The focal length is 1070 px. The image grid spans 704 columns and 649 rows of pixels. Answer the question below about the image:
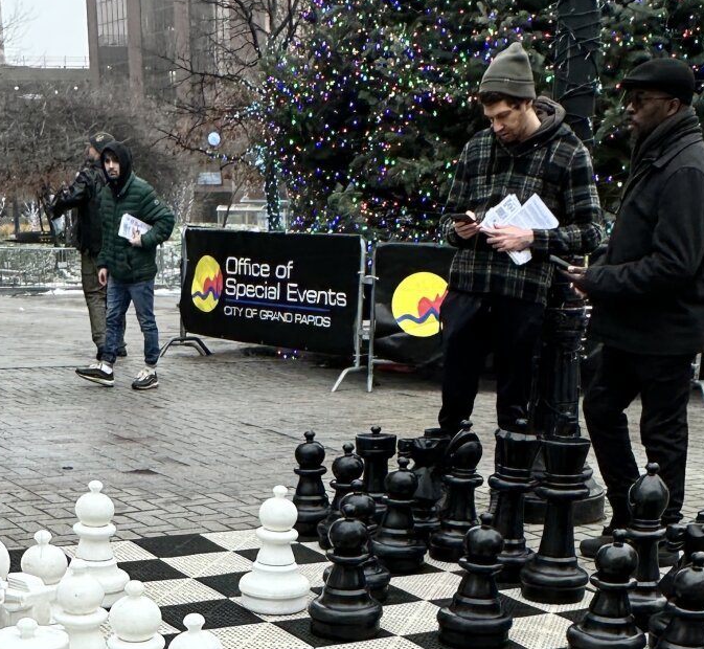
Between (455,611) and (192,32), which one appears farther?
(192,32)

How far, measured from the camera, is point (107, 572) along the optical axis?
144 inches

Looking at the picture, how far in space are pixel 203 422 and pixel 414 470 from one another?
355 centimetres

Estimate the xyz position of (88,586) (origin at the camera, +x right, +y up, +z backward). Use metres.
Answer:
(-0.70, -0.70, -2.85)

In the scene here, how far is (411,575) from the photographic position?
164 inches

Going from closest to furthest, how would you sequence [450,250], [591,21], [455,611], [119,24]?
[455,611] < [591,21] < [450,250] < [119,24]

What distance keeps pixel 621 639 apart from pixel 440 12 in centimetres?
757

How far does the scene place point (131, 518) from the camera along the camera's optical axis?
16.5 feet

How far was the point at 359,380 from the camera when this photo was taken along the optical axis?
992 centimetres

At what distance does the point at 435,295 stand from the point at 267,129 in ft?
11.6

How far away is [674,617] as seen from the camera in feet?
10.3

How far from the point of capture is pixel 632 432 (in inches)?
291

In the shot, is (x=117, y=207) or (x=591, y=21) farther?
(x=117, y=207)

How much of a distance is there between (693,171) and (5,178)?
36.8 metres

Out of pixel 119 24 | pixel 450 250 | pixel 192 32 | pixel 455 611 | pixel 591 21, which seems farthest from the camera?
pixel 119 24

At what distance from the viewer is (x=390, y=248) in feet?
29.8

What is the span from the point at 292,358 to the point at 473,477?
23.3 ft

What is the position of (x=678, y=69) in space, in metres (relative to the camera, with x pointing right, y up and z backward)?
(1.18, 0.92, -3.86)

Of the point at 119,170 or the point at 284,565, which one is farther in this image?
the point at 119,170

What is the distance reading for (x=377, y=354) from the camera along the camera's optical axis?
368 inches

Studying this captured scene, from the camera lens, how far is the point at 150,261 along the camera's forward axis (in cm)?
917

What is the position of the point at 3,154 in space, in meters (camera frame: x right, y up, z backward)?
(-11.60, 5.65, -36.48)

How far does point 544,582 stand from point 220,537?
1.54 m
